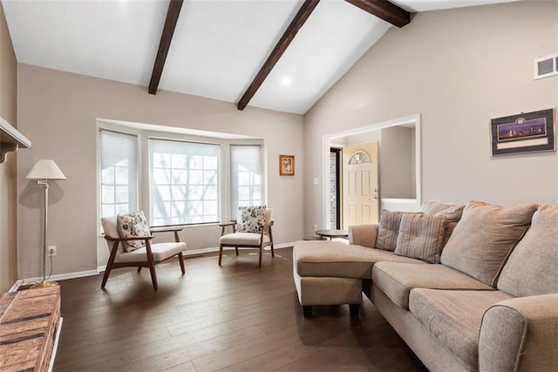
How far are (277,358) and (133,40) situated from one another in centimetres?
352

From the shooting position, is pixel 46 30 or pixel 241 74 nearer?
pixel 46 30

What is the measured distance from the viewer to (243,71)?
13.0 ft

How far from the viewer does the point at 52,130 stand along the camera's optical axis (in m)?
3.21

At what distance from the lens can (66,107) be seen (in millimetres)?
3287

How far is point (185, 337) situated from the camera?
194cm

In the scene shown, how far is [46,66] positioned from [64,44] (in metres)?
0.41

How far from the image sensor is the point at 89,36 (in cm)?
297

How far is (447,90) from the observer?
3.11 meters

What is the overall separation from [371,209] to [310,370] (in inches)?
160

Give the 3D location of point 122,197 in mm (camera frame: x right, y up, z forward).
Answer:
(-2270, -164, 3955)

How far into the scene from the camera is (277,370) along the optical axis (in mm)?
1571

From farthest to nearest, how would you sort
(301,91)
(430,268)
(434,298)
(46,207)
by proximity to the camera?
(301,91) → (46,207) → (430,268) → (434,298)

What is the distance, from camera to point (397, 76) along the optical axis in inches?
143

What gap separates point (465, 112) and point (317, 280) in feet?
8.04

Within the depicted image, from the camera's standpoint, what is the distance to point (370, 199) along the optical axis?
529 cm

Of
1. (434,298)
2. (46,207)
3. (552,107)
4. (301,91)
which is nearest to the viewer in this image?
(434,298)

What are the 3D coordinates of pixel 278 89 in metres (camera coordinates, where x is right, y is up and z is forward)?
(-0.01, 1.59, 4.47)

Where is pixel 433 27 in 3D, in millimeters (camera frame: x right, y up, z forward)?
(1837, 1884, 3236)

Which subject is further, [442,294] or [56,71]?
[56,71]

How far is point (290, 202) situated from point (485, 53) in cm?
344

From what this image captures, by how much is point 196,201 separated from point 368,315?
11.0 feet

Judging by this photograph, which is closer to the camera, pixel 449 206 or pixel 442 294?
pixel 442 294
